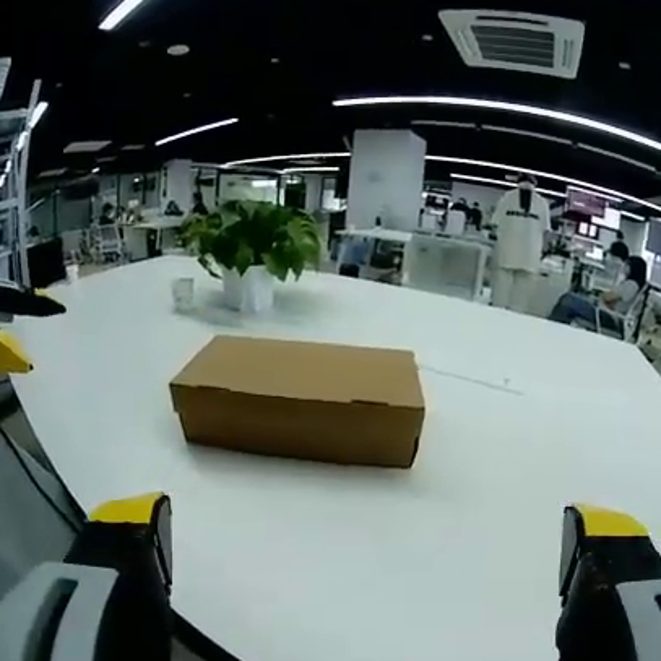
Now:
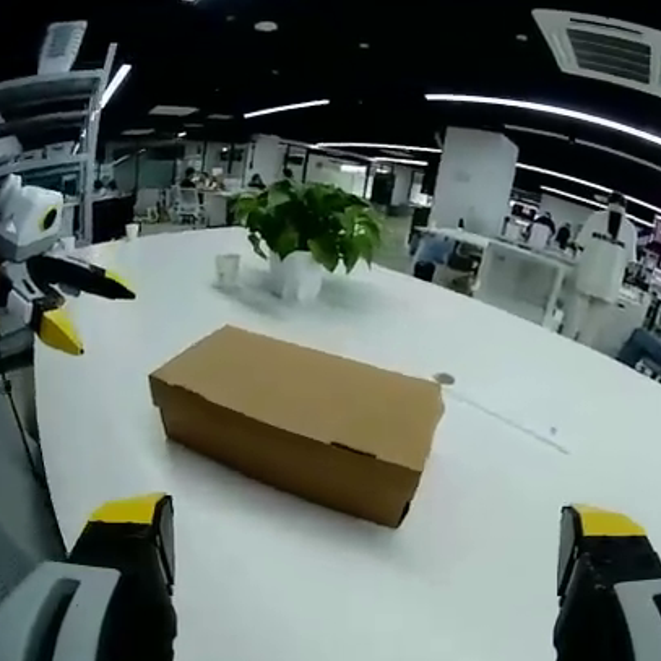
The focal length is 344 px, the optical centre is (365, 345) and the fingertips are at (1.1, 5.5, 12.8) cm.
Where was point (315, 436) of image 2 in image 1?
[333, 398]
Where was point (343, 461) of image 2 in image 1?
[359, 415]
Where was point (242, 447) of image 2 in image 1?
[265, 428]
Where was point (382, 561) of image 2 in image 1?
[400, 496]
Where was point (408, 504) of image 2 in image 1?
[417, 443]
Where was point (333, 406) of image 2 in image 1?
[337, 377]
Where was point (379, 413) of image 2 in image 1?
[375, 376]
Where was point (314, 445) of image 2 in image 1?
[331, 409]
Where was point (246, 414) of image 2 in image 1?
[269, 395]
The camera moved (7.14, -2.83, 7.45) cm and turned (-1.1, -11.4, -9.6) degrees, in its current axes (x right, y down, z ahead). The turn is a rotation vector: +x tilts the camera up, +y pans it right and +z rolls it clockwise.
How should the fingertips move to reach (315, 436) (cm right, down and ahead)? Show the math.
In image 1: (333, 398)
Lens distortion: small
Corrected for the turn = (333, 398) rotated by (1.1, 11.4, 9.6) degrees = (394, 391)
Parallax in x = 394 - 315 = 79 px
Pixels from centre = 394 - 365 = 29 px
Depth = (focal length × move right - pixels from centre × move ahead) / parallax = (344 × 7.14 - 29 × 7.45) / 79 = (2456.16 - 216.05) / 79 = 2240.11 / 79 = 28.4 cm
Right of the camera ≈ -4.3 cm
Down from the camera ≈ 7.7 cm
Offset = (right, down, depth) - fingertips = (-4.3, 7.7, 28.4) - (1.1, 5.5, 12.8) = (-5.4, 2.2, 15.6) cm
Between the fingers? no
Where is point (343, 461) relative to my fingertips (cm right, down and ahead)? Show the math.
In image 1: (359, 415)
Lens distortion: small
Corrected for the turn = (359, 415) rotated by (1.1, 11.4, 9.6) degrees = (416, 413)
Parallax in x = 416 - 343 = 73 px
Pixels from centre = 416 - 365 = 51 px
Depth = (focal length × move right - pixels from centre × move ahead) / parallax = (344 × 7.14 - 51 × 7.45) / 73 = (2456.16 - 379.95) / 73 = 2076.21 / 73 = 28.4 cm
Right of the camera ≈ -1.9 cm
Down from the camera ≈ 10.1 cm
Offset = (right, down, depth) - fingertips = (-1.9, 10.1, 28.4) - (1.1, 5.5, 12.8) = (-3.0, 4.6, 15.6) cm
Between the fingers? no
